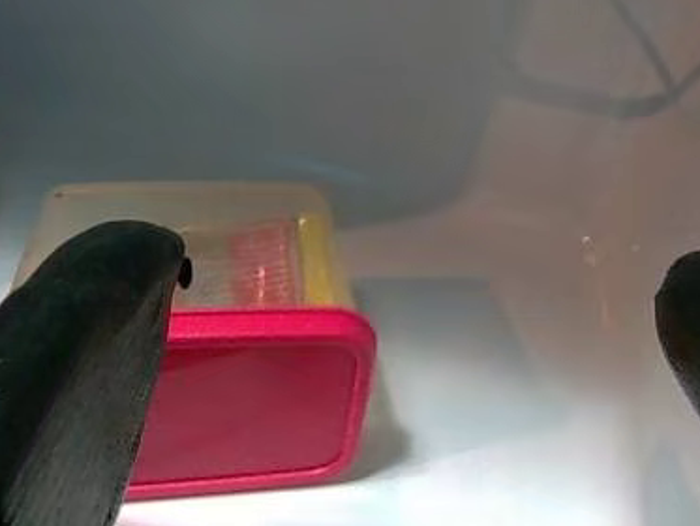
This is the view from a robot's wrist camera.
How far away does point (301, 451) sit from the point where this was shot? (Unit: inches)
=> 7.3 inches
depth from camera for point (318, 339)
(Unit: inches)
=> 6.4 inches
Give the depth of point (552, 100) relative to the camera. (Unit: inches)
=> 9.8 inches
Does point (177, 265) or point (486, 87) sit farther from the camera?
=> point (486, 87)
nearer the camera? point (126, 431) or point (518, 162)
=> point (126, 431)
